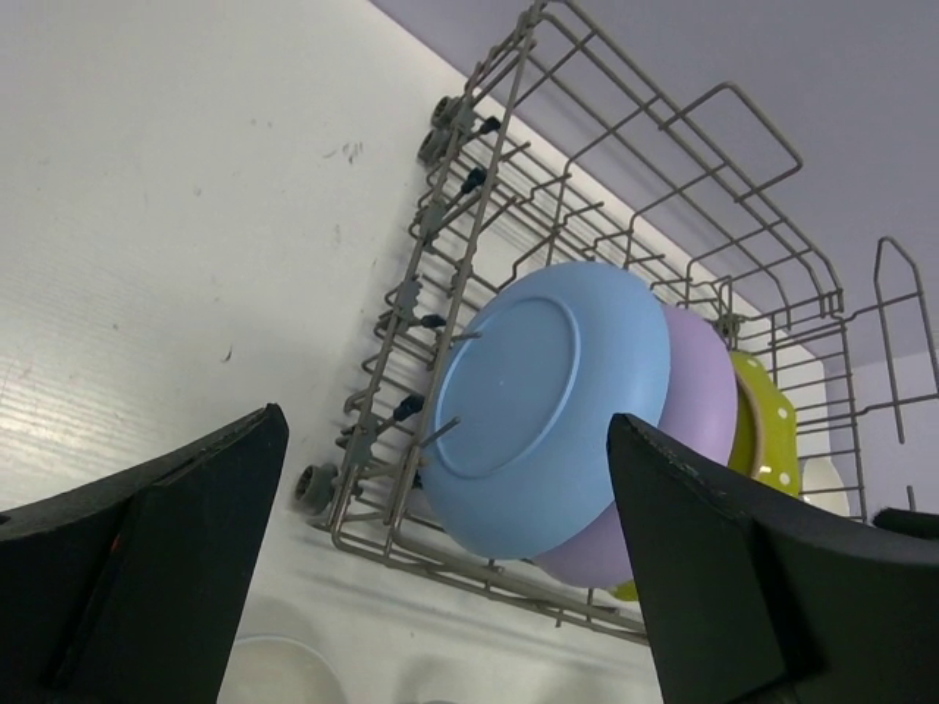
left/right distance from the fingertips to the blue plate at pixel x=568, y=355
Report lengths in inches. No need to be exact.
Right by 2 inches
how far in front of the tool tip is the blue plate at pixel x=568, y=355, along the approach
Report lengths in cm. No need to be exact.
12 centimeters
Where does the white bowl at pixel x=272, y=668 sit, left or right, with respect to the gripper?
Left
